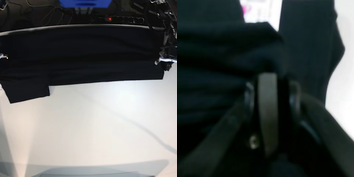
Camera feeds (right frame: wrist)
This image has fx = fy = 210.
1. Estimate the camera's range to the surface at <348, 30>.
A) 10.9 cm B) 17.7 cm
B
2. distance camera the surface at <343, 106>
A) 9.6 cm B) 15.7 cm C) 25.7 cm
B
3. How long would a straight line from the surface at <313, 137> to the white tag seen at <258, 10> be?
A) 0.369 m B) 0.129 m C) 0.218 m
B
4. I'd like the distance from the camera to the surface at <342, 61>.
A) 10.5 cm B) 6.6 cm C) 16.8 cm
C
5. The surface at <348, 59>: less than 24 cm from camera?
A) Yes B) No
A
